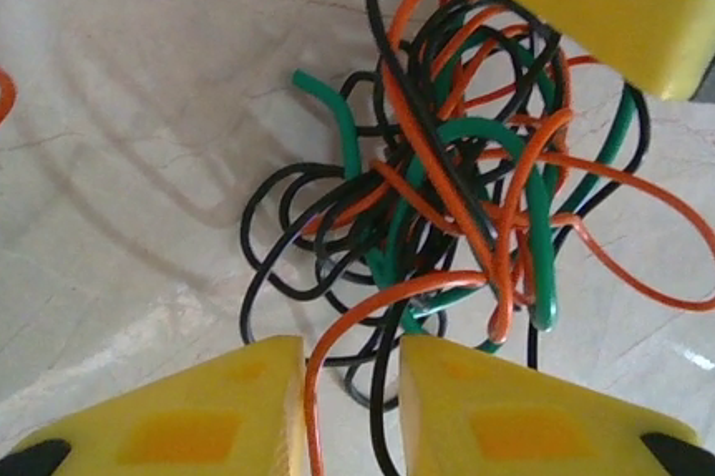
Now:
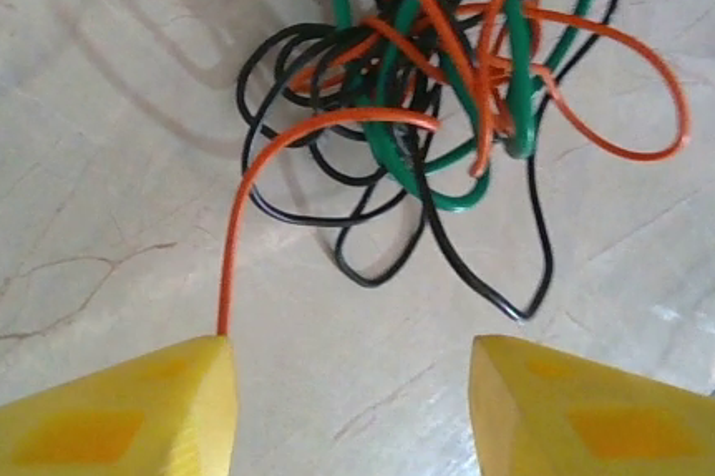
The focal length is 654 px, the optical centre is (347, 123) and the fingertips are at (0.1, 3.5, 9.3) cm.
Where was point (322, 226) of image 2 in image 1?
[332, 365]
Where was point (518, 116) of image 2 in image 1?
[540, 290]
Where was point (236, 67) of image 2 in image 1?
[240, 203]
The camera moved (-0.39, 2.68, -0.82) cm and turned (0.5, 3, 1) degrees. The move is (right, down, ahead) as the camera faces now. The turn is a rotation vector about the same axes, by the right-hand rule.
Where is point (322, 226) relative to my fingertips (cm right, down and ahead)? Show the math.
Same point in image 1: (332, 365)
Lens distortion: small
Without the rotation = (332, 365) rotated by (-0.5, -3, -1) degrees = (302, 373)
Disparity in y = 373 - 226 = 147 px
Pixels from centre = 373 - 123 = 250 px
Depth = (focal length * move down - pixels from centre * move ahead) / disparity = (654 * 2.68 - 250 * (-0.82)) / 147 = (1752.72 - (-205)) / 147 = 1957.72 / 147 = 13.3 cm
Right of the camera = (x - centre x) * depth / focal length = (322 - 347) * 13.3 / 654 = -0.5 cm
Down from the camera = (y - centre y) * depth / focal length = (226 - 123) * 13.3 / 654 = 2.1 cm
From the fingertips = (right, down, depth) - fingertips = (-0.5, 2.1, 13.3) - (0.1, 3.5, 9.3) = (-0.6, -1.4, 4.0) cm
Between the fingers? no
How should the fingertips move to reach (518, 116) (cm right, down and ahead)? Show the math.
Same point in image 1: (540, 290)
Lens distortion: small
Without the rotation = (540, 290) rotated by (-0.5, -3, -1) degrees = (507, 291)
Disparity in y = 291 - 116 = 175 px
Pixels from centre = 291 - 123 = 168 px
Depth = (focal length * move down - pixels from centre * move ahead) / disparity = (654 * 2.68 - 168 * (-0.82)) / 175 = (1752.72 - (-137.76)) / 175 = 1890.48 / 175 = 10.8 cm
Right of the camera = (x - centre x) * depth / focal length = (518 - 347) * 10.8 / 654 = 2.8 cm
Down from the camera = (y - centre y) * depth / focal length = (116 - 123) * 10.8 / 654 = -0.1 cm
From the fingertips = (right, down, depth) - fingertips = (2.8, -0.1, 10.8) - (0.1, 3.5, 9.3) = (2.7, -3.6, 1.5) cm
Between the fingers? no
